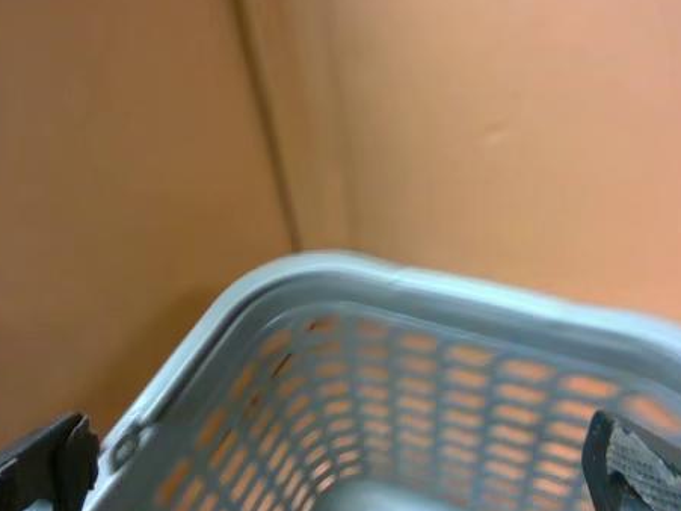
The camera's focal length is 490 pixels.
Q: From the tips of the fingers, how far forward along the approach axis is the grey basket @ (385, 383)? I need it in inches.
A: 8.6 in
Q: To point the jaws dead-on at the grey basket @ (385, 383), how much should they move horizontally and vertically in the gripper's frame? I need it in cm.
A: Right 3.4 cm, then down 16.7 cm
